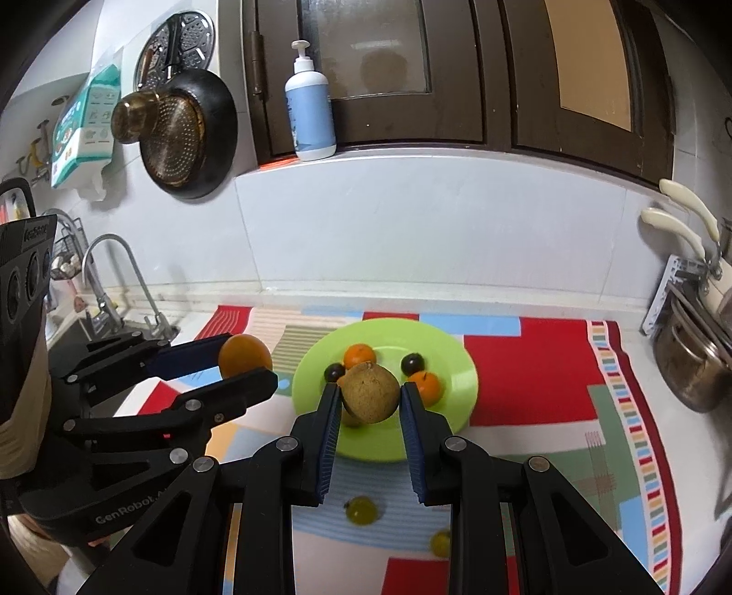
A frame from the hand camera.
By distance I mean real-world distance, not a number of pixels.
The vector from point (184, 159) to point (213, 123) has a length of 7.5 centimeters.
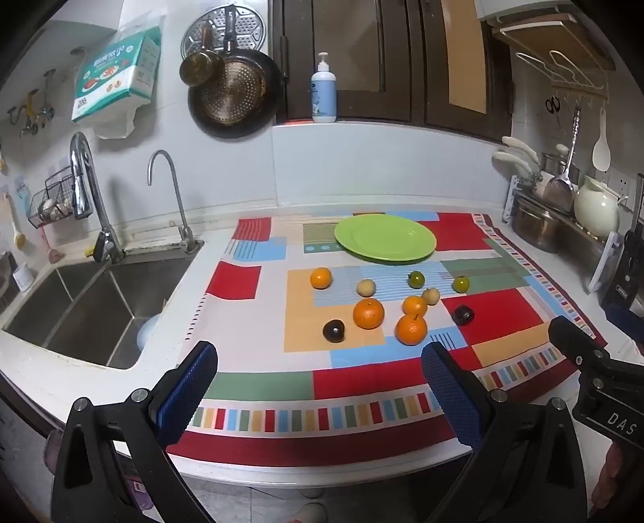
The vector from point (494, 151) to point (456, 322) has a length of 58.5 centimeters.
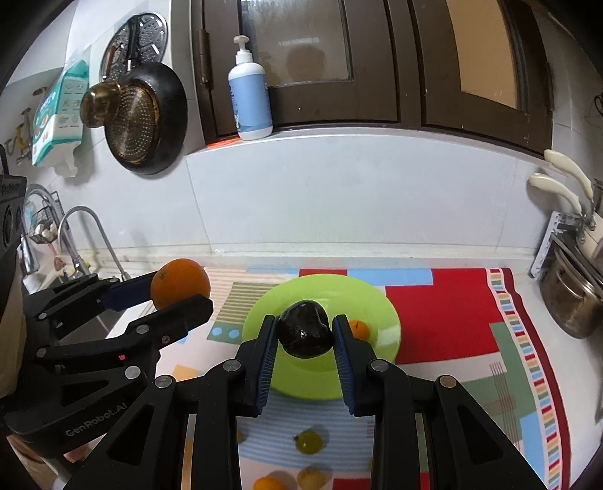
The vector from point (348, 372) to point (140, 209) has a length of 54.3 centimeters.
